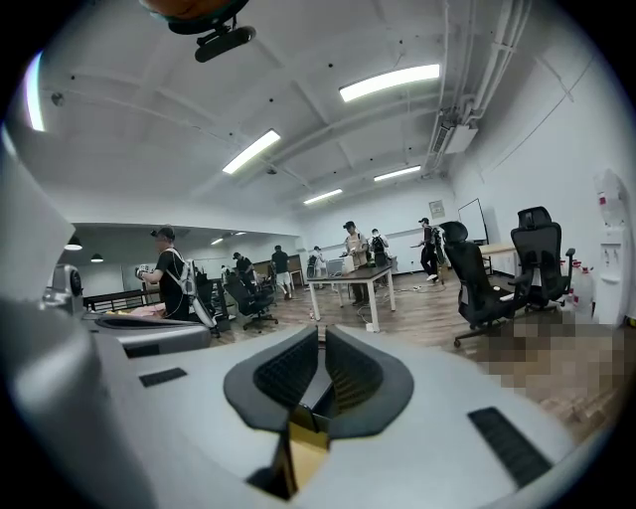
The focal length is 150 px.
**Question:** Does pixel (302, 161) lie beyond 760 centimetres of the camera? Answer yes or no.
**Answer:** no

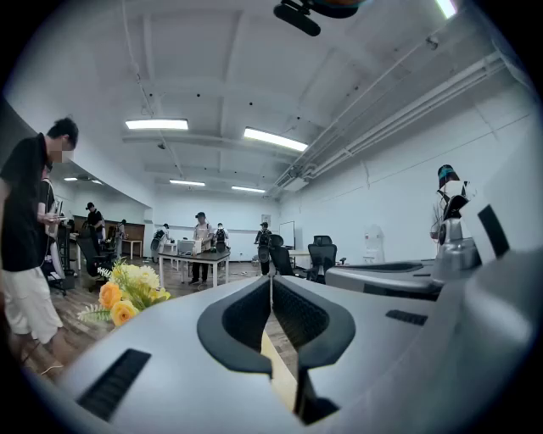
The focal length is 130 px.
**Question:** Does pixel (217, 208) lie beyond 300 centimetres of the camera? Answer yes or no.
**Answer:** yes

